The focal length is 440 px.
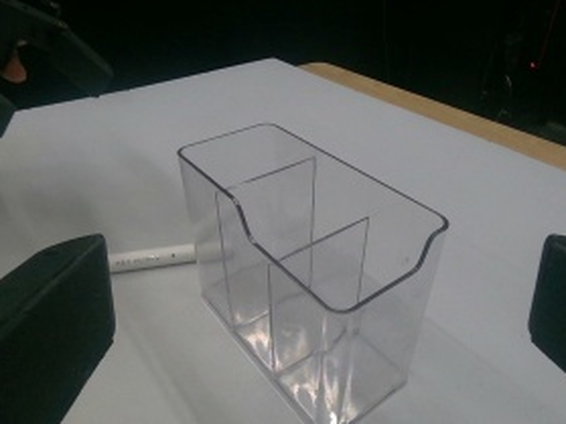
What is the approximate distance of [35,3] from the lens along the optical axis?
11.21 inches

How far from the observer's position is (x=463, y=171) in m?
0.422

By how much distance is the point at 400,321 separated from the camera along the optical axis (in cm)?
18.3

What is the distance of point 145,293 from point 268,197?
116 mm

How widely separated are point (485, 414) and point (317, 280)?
0.107 meters

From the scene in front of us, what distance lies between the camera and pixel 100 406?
215 millimetres

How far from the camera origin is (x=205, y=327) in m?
0.260

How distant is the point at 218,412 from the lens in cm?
21.5

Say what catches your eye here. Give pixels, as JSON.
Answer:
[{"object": "clear divided holder", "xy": [315, 283]}]

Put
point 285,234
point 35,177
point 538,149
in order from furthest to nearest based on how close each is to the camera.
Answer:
point 538,149
point 35,177
point 285,234

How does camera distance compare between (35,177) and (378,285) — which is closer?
(378,285)

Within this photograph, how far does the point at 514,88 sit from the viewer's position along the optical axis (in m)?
1.938

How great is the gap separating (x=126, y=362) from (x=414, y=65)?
6.073ft

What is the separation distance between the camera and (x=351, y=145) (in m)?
0.469

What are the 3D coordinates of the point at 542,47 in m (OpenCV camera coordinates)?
(1.080, -0.683, 1.860)

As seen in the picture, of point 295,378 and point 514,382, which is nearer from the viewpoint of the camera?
point 295,378

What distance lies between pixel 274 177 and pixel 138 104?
412mm

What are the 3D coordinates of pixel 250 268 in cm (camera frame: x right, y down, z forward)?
(-1.5, 2.5, 19.7)
